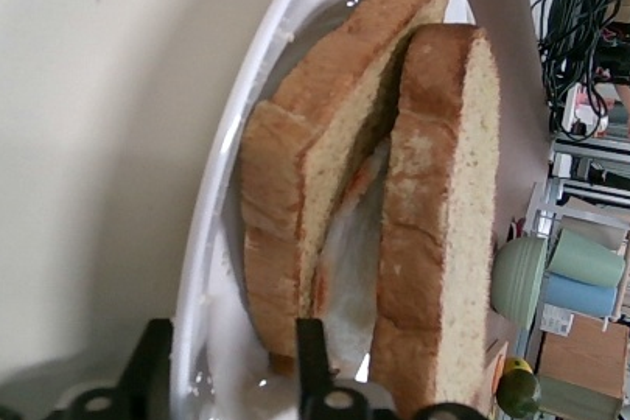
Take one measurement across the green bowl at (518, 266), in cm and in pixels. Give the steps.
True span ≈ 10.5 cm
Edges: (511, 319), (523, 236)
Span in the image = √((523 − 511)² + (319 − 236)²) = 84 px
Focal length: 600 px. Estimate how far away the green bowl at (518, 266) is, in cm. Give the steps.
Depth = focal length × true span / span in the image = 600 × 10.5 / 84 = 75.0 cm
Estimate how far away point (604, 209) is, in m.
1.059
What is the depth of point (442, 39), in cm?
17.8
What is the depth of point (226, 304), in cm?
16.3
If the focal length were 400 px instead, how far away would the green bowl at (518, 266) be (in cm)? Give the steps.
Depth = focal length × true span / span in the image = 400 × 10.5 / 84 = 50.0 cm
